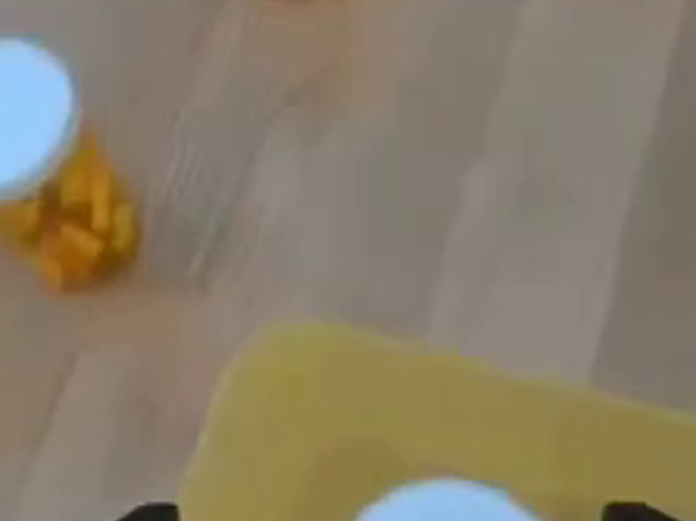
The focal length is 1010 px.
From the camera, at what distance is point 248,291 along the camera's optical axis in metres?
0.292

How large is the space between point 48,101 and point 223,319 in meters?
0.078

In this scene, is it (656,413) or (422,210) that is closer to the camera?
(656,413)

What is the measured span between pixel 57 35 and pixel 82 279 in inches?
3.72

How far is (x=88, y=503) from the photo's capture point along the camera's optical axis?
27.0 centimetres

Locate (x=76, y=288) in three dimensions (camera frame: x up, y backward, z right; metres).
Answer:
(-0.009, -0.298, -0.081)

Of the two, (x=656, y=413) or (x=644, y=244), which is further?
(x=644, y=244)

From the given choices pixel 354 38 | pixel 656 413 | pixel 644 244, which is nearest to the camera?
pixel 656 413

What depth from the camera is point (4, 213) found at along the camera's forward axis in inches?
9.97

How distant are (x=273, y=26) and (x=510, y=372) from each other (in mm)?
138

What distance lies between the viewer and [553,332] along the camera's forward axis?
10.81 inches

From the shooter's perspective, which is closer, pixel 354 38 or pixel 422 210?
pixel 422 210

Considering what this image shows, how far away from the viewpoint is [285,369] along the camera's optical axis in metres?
0.212

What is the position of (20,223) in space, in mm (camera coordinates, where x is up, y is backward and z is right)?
(9, -261, -85)

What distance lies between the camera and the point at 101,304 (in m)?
0.296

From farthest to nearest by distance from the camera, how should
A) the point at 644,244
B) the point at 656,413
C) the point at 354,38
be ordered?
the point at 354,38 → the point at 644,244 → the point at 656,413

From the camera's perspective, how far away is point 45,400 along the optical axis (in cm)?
28.5

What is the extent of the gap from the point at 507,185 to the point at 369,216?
1.58 inches

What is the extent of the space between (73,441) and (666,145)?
0.187m

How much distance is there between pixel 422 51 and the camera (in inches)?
12.58

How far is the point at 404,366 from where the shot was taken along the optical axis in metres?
0.211

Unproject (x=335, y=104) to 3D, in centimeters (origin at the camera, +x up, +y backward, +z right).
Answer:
(4.7, -31.5, -0.4)
